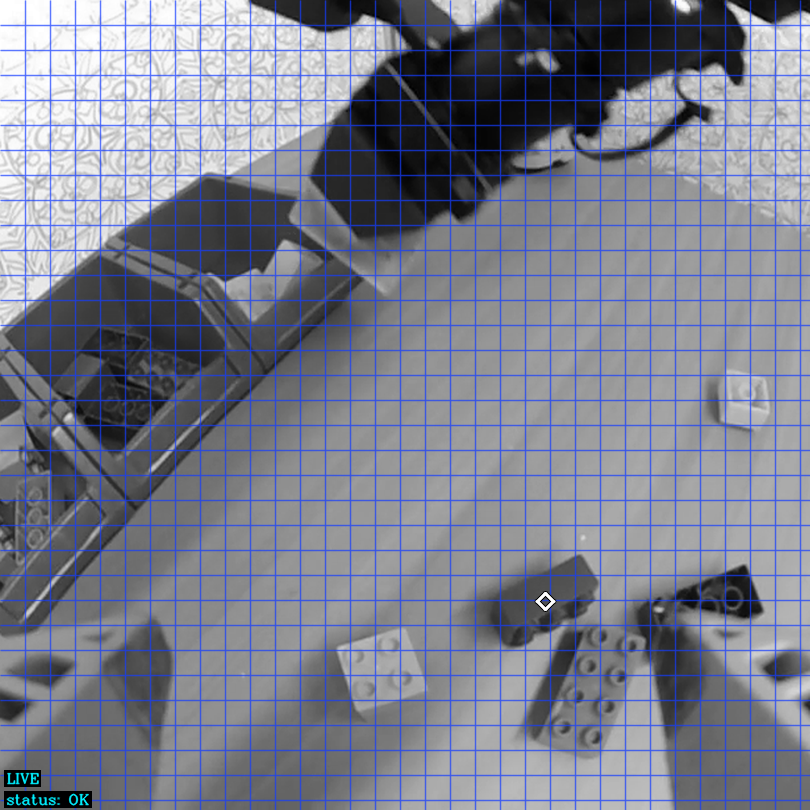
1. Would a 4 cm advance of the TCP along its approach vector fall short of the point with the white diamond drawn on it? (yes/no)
Yes.
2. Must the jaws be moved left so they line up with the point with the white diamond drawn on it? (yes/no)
No.
